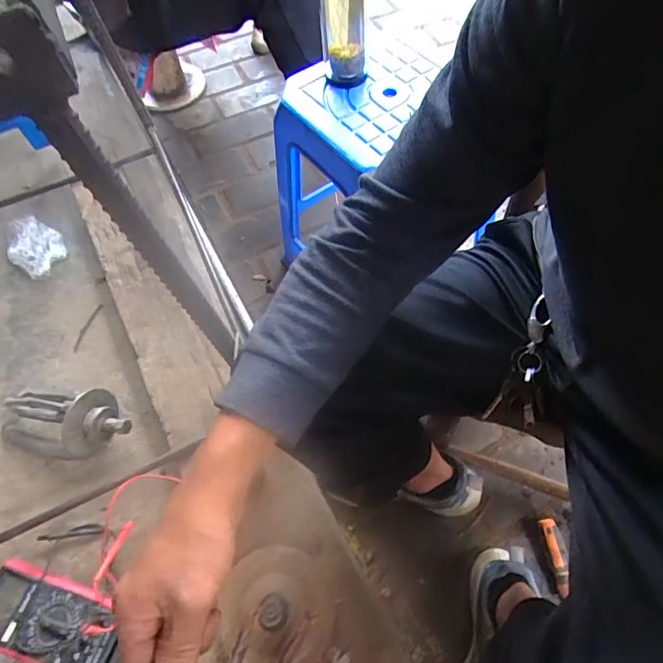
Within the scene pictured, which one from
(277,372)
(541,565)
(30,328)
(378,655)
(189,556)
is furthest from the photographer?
(30,328)

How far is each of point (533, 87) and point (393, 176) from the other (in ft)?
0.387

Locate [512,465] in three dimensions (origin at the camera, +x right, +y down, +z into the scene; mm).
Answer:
(318, 233, 828)

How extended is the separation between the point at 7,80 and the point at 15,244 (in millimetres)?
860

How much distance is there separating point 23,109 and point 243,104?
136.6 centimetres

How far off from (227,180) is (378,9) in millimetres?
803

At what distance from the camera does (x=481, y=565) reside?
29.98 inches

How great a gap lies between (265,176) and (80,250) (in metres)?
0.511

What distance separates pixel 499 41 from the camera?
0.244 meters

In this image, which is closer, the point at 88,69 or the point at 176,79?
the point at 88,69

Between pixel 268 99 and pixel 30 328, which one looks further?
pixel 268 99

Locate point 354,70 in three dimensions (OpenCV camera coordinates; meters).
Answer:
(0.034, -0.385, 0.669)

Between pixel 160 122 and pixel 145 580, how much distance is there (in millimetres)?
1377

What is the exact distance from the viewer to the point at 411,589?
2.613 ft

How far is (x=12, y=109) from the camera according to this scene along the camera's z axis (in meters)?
0.225

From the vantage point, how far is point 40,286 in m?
0.914

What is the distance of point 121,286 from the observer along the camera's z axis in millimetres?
811

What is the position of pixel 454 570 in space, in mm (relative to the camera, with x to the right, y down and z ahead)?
(207, 397, 801)

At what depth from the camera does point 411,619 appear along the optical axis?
0.777 metres

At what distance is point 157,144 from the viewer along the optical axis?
3.039ft

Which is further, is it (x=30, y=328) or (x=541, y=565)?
(x=30, y=328)

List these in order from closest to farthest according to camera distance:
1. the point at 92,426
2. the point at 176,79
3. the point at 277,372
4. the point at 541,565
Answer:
the point at 277,372 → the point at 92,426 → the point at 541,565 → the point at 176,79

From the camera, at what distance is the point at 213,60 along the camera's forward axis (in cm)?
153.7
